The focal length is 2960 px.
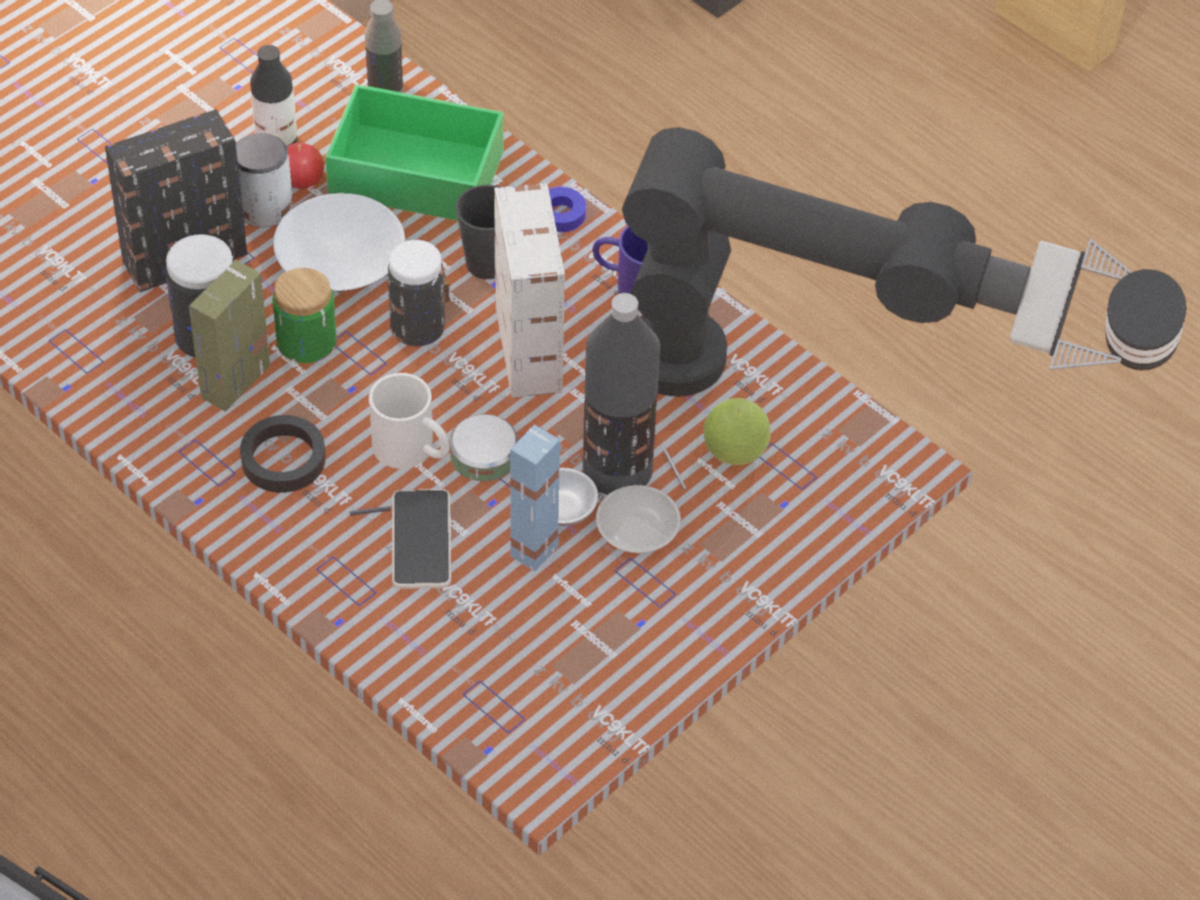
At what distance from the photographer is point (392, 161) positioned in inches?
157.36

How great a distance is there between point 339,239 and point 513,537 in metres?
0.570

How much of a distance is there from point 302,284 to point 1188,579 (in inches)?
66.14

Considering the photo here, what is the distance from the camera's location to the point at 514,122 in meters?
5.287

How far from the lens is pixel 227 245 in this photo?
12.653ft

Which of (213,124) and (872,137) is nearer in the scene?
(213,124)

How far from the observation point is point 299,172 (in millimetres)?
3924

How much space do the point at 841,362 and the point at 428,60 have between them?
1.005 m

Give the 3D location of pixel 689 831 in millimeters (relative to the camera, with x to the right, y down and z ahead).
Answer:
(132, 564, 4381)

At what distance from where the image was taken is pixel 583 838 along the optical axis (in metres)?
4.369

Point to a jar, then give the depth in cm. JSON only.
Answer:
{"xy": [304, 315], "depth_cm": 370.4}

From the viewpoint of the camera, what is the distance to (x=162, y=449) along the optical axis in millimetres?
3684

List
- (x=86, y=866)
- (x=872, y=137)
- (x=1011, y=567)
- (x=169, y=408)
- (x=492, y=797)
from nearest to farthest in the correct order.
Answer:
(x=492, y=797) → (x=169, y=408) → (x=86, y=866) → (x=1011, y=567) → (x=872, y=137)

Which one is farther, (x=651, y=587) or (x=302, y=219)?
(x=302, y=219)

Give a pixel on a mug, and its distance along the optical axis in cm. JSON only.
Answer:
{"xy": [403, 422], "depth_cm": 360.3}

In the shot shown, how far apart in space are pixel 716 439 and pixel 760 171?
1.659 metres

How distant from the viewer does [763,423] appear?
364.8 centimetres

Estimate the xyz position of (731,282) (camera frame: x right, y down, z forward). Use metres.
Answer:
(0.225, -0.286, 5.060)

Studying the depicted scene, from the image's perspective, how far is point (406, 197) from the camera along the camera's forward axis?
3.924 metres
